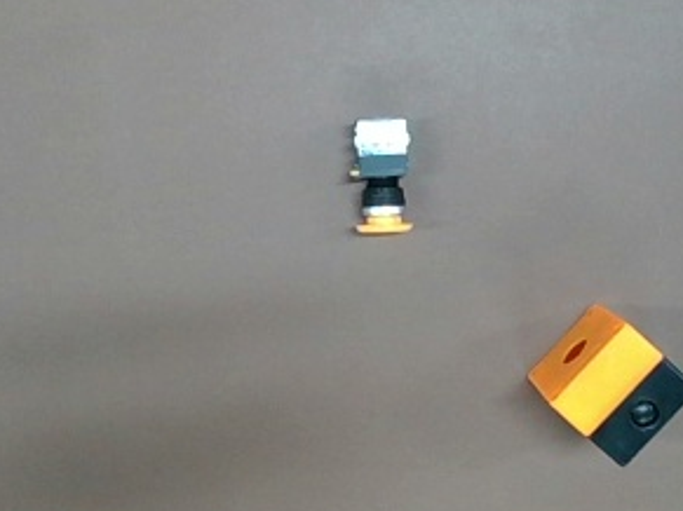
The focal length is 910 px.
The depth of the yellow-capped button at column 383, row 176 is 24.0 in.
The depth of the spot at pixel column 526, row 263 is 25.1 in.
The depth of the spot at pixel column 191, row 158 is 24.8 in.
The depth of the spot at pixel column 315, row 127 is 24.6 in.
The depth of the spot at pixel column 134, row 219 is 25.0 in.
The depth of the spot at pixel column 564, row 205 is 24.9 in.
